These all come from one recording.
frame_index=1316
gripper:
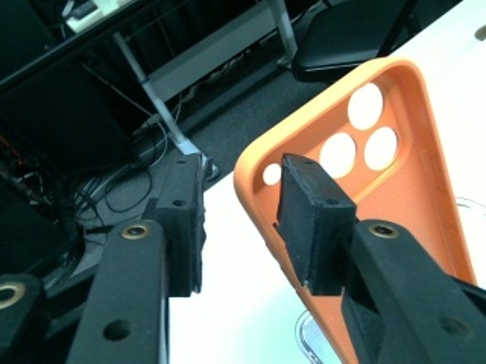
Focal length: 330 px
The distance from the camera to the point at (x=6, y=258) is 1179 mm.
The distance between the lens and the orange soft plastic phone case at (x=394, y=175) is 135 mm.
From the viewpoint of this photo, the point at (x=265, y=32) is 1635 mm away.
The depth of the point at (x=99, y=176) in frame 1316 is 1725 mm.
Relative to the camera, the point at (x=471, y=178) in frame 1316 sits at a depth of 243 mm.
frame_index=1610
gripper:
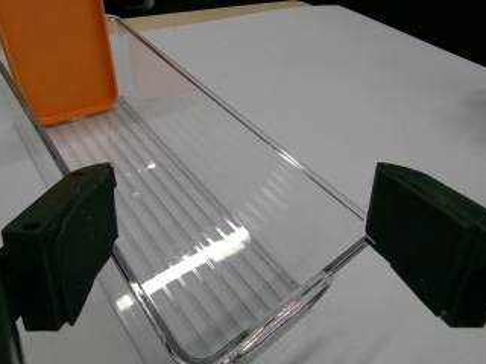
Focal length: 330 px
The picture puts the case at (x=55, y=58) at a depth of 240 mm.
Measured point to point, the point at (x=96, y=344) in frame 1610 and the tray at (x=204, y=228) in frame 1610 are 91 mm apart.
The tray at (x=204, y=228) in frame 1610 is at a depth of 216 mm.
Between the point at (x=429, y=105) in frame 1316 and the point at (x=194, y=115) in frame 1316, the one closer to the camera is the point at (x=429, y=105) in frame 1316.
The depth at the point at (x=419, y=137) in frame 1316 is 130 mm.
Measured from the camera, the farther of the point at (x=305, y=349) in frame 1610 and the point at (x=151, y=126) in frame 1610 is the point at (x=151, y=126) in frame 1610.
